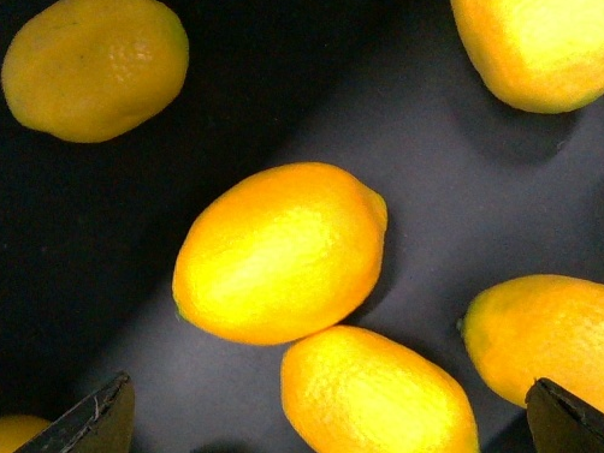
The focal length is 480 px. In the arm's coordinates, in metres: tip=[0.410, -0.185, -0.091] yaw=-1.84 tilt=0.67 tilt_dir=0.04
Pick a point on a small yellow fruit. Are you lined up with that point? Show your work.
Small yellow fruit: pixel (372, 405)
Going straight down, the gripper lands at: (358, 371)
Offset right in the picture ≈ 0.004 m
Offset up in the picture ≈ -0.012 m
Picture right, in the arm's axes = (cos(yaw), sin(yaw)) = (cos(-1.84), sin(-1.84)) = (-0.266, -0.964)
Picture up, in the arm's axes = (-sin(yaw), cos(yaw)) = (0.964, -0.266)
Move = offset right · picture right + offset up · picture up = 0.004 · (-0.266, -0.964) + (-0.012) · (0.964, -0.266) = (-0.013, -0.001) m
New position = tip + move = (0.410, -0.185) + (-0.013, -0.001) = (0.397, -0.186) m
Distance to move = √((-0.013)² + (-0.001)²) = 0.013 m
Lined up (within 0.02 m)? 0.013 < 0.02, so yes
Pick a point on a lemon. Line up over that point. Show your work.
Lemon: pixel (96, 63)
Going straight down, the gripper lands at: (358, 371)
Offset right in the picture ≈ -0.102 m
Offset up in the picture ≈ 0.116 m
Picture right, in the arm's axes = (cos(yaw), sin(yaw)) = (cos(-1.84), sin(-1.84)) = (-0.266, -0.964)
Picture up, in the arm's axes = (-sin(yaw), cos(yaw)) = (0.964, -0.266)
Move = offset right · picture right + offset up · picture up = -0.102 · (-0.266, -0.964) + 0.116 · (0.964, -0.266) = (0.139, 0.067) m
New position = tip + move = (0.410, -0.185) + (0.139, 0.067) = (0.549, -0.118) m
Distance to move = √(0.139² + 0.067²) = 0.154 m
Lined up before the move (within 0.02 m)? 0.154 ≥ 0.02, so no
